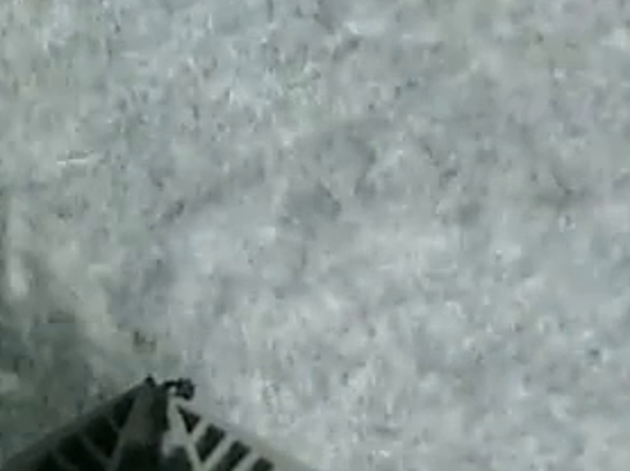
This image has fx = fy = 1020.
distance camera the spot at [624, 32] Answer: ~0.141 meters.
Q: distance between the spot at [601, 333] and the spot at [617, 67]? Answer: ~0.035 meters.
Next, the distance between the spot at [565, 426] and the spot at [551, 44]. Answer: ~0.050 meters.
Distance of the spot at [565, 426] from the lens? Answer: ~0.136 meters.
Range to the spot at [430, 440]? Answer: ~0.136 meters.
